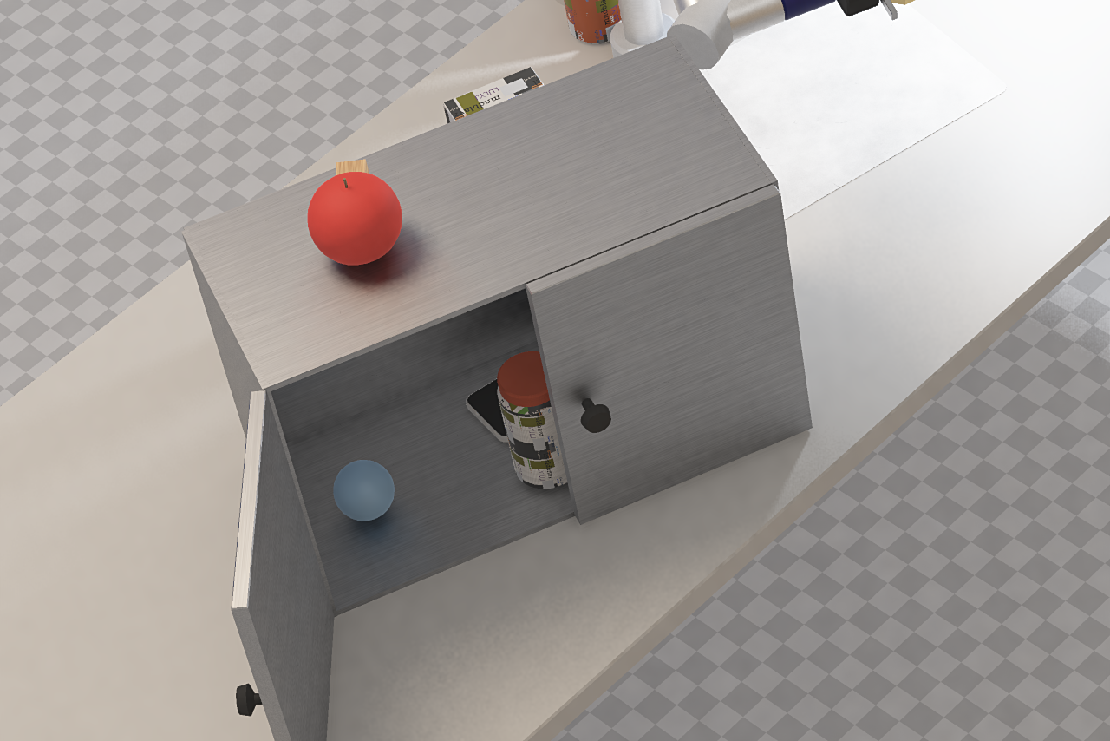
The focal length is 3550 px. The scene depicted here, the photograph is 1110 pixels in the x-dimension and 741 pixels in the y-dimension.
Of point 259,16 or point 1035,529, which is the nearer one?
point 1035,529

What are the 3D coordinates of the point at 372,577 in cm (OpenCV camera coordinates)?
(-16.7, 19.0, 325.8)

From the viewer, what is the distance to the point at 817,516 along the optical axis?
4.034m

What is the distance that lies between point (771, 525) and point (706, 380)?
0.497ft

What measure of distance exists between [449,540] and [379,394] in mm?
192

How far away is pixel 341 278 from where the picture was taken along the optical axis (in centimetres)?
309.2

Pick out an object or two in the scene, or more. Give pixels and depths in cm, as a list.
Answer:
- jar (530, 422): 322.5 cm

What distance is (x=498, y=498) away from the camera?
3301 mm

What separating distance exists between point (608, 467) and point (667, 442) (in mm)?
59

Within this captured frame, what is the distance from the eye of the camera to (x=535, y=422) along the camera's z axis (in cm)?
322.6

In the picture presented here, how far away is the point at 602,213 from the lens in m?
3.100

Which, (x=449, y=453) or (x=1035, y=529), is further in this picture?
(x=1035, y=529)

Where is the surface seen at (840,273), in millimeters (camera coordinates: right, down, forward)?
(277, -94, 3442)

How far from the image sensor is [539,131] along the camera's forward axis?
318.2 cm

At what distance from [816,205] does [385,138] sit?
467mm

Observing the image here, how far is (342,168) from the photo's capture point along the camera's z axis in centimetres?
314.7

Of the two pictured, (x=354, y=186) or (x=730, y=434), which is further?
(x=730, y=434)

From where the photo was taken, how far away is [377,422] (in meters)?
3.389
